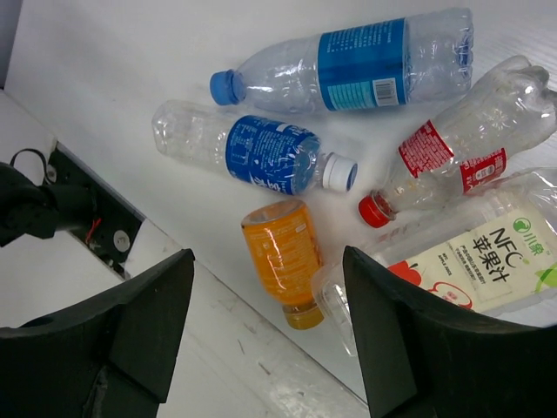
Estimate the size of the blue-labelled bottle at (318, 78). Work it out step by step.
Actual span ≈ 22.0 cm
Edge pixels: (214, 99), (471, 49)
Span in the image = √((471 − 214)² + (99 − 49)²) = 262 px
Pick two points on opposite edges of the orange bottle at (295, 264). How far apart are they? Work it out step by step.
Actual span ≈ 5.8 cm
Edge pixels: (259, 276), (321, 256)
Span in the image = √((321 − 259)² + (276 − 256)²) = 65 px
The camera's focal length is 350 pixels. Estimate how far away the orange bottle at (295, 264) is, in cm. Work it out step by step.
Depth = focal length × actual span ÷ span in the image = 350 × 5.8 ÷ 65 = 31.2 cm
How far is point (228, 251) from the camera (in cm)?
39.9
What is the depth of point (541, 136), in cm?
22.1
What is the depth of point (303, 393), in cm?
37.5
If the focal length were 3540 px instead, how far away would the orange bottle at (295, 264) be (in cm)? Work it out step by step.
Depth = focal length × actual span ÷ span in the image = 3540 × 5.8 ÷ 65 = 315.9 cm
